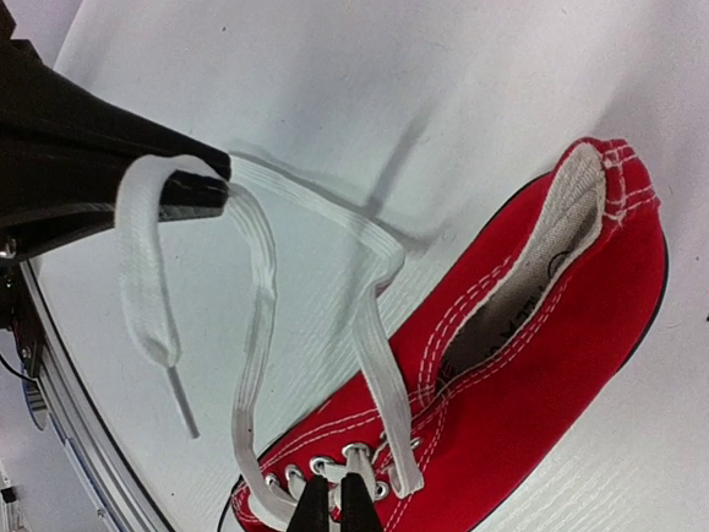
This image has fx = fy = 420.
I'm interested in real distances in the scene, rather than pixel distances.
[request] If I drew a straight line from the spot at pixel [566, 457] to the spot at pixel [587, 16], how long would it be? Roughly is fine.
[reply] 0.18 m
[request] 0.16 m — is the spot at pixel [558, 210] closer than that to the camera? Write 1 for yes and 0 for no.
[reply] 1
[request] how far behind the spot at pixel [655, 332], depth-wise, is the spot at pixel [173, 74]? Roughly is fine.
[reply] 0.14 m
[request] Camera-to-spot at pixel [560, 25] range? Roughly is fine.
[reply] 0.14 m
